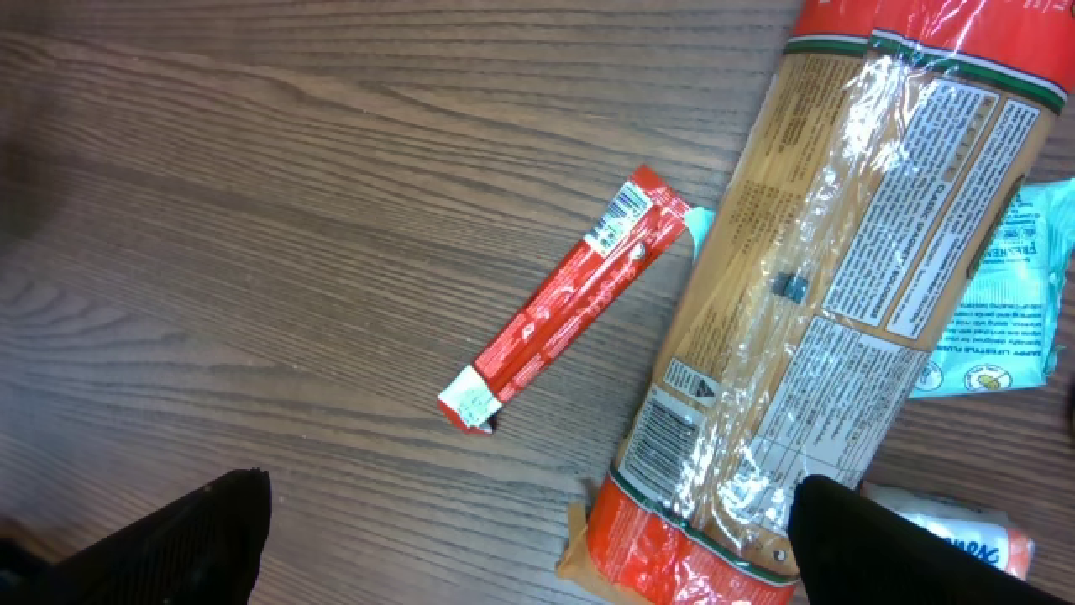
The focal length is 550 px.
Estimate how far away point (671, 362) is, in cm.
21.5
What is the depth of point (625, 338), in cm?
25.3
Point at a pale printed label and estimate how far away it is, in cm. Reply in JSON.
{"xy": [949, 242], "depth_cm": 16.6}
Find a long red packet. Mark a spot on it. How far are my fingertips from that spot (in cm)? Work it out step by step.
Where the fingertips would meet: pixel (531, 500), depth ≈ 9.5 cm
Long red packet: pixel (640, 226), depth ≈ 23.9 cm
Ahead = object depth - fingertip depth = 23.9 - 9.5 = 14.4 cm
Right of the fingertips ≈ 4.8 cm
Down from the fingertips ≈ -6.7 cm
Distance = sqrt(ahead^2 + right^2 + down^2) = sqrt(14.4^2 + 4.8^2 + (-6.7)^2) = 16.6 cm
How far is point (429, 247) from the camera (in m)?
0.279
